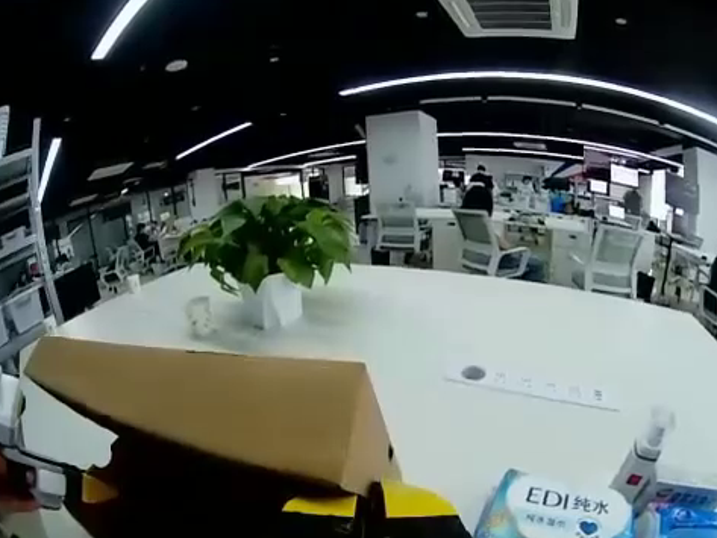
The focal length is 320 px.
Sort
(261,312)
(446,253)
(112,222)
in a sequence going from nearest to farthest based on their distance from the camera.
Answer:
(261,312)
(446,253)
(112,222)

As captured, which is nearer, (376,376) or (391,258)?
(376,376)

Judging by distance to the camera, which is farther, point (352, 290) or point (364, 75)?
point (364, 75)

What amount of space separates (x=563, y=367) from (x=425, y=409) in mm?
269

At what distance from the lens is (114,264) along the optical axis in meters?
4.046

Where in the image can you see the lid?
[225, 406]

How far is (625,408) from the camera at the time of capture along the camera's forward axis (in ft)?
1.039

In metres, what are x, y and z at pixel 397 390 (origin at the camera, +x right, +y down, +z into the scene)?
(0.058, 0.177, 0.443)

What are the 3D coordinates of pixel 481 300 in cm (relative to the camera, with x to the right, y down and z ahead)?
(31.6, 7.5, 78.3)

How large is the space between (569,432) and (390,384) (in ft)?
0.893

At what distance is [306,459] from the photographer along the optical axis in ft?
0.251

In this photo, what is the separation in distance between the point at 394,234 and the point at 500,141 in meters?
4.020

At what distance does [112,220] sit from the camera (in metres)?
4.608

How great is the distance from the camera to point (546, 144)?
5.344 m

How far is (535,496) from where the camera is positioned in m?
0.175

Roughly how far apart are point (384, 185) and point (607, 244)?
3959 millimetres

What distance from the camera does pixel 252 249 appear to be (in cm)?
60.2

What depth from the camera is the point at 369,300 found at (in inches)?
32.91
